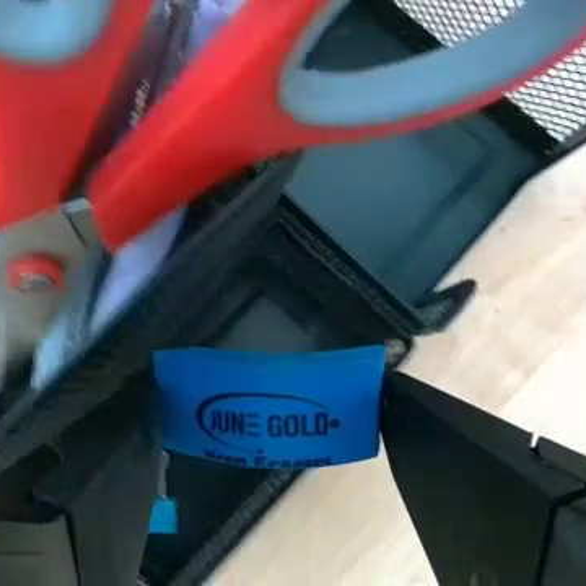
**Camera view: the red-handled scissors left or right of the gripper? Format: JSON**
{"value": "left"}

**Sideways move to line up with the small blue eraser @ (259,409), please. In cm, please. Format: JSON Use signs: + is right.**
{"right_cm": -0.3}

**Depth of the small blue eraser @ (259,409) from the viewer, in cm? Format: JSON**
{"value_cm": 9.6}

